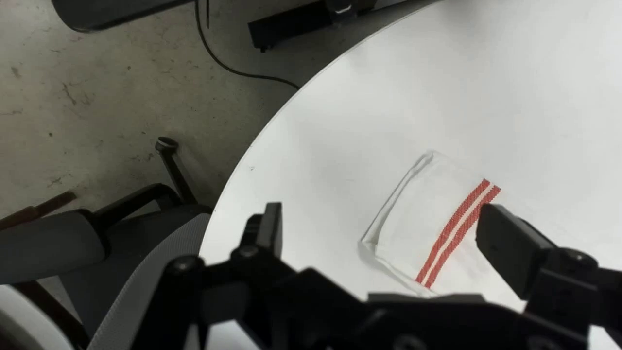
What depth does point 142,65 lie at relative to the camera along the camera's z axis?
1.15 metres

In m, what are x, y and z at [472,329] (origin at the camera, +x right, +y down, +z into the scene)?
(0.039, 0.038, 0.087)

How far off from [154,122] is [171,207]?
0.53 meters

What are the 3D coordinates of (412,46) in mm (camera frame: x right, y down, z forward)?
(106, -136, 375)

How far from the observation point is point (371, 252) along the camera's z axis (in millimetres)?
432

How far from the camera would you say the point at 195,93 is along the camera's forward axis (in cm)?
116.2

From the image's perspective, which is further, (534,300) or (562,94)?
(562,94)

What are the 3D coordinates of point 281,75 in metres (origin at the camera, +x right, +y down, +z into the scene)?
(-0.095, -0.317, 1.126)

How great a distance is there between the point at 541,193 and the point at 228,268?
405 millimetres

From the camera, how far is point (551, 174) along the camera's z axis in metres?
0.40

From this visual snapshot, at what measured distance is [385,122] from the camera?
0.40 m

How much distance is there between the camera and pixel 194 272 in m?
0.10

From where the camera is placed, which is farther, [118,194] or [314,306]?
[118,194]

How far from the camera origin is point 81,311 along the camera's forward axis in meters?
0.86

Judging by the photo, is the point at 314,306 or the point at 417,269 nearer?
the point at 314,306

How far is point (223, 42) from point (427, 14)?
0.88m

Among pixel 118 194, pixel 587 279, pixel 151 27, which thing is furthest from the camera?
pixel 118 194

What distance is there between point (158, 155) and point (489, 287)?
3.631ft

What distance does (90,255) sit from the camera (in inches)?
23.34

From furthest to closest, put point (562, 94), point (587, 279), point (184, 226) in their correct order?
point (184, 226) → point (562, 94) → point (587, 279)

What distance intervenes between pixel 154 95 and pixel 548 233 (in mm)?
1146

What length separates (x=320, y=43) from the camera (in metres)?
1.09

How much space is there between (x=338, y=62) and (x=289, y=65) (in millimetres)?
769
